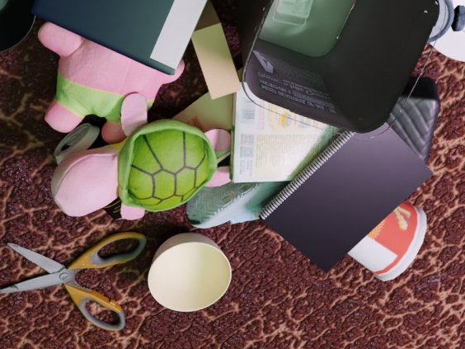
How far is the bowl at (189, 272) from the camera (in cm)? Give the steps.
Edges: (147, 272), (231, 272)
Physical size ≈ 12.3 cm
Apparent size = 231 − 147 = 84 px
Focal length ≈ 760 px
Depth = focal length × physical size / apparent size = 760 × 12.3 / 84 = 111.3 cm
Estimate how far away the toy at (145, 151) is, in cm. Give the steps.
Edges: (51, 179), (230, 179)
Physical size ≈ 22.7 cm
Apparent size = 230 − 51 = 179 px
Depth = focal length × physical size / apparent size = 760 × 22.7 / 179 = 96.4 cm
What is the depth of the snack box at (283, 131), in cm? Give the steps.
Edges: (234, 132), (338, 132)
Physical size ≈ 13.8 cm
Apparent size = 338 − 234 = 104 px
Depth = focal length × physical size / apparent size = 760 × 13.8 / 104 = 100.8 cm
